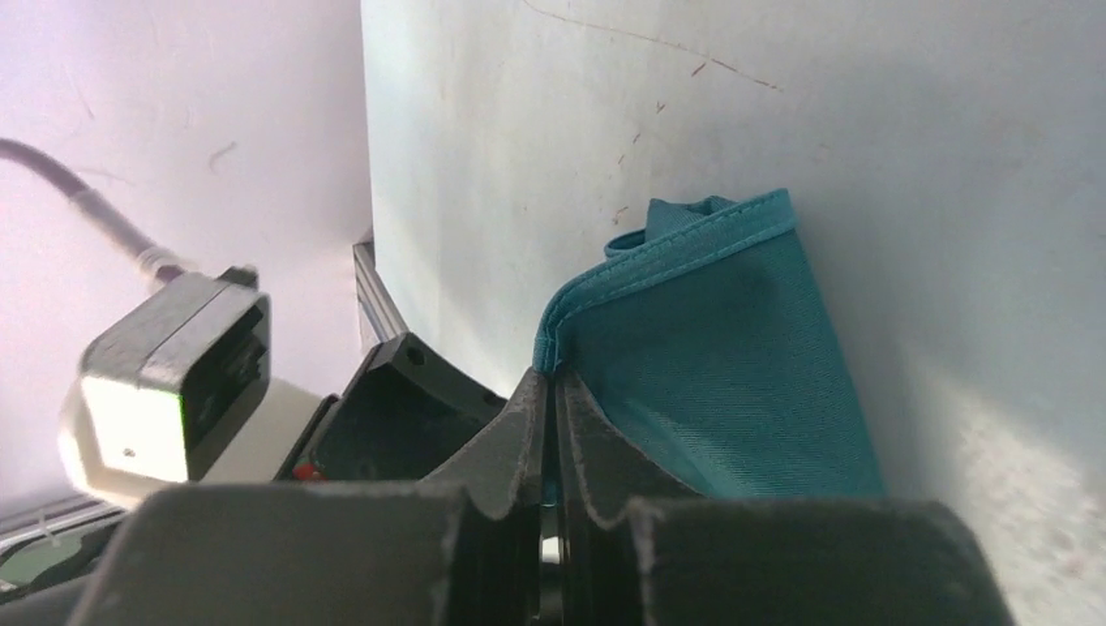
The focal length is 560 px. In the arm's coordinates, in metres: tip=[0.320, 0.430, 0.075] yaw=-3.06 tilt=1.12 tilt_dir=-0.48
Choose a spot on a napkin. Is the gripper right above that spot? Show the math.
Napkin: at (711, 378)
Going straight down, the gripper lands at: (721, 329)
Offset right in the picture: about 0.023 m
Offset up in the picture: about 0.001 m
Picture right, in the arm's axes = (cos(yaw), sin(yaw)) = (cos(-3.06), sin(-3.06)) = (-0.997, -0.082)
Picture up, in the arm's axes = (-sin(yaw), cos(yaw)) = (0.082, -0.997)
Move = offset right * picture right + offset up * picture up = 0.023 * (-0.997, -0.082) + 0.001 * (0.082, -0.997) = (-0.023, -0.003) m
New position = tip + move = (0.320, 0.430) + (-0.023, -0.003) = (0.297, 0.427) m
Distance to move = sqrt((-0.023)^2 + (-0.003)^2) = 0.023 m
Lined up (within 0.02 m)? 0.023 >= 0.02, so no
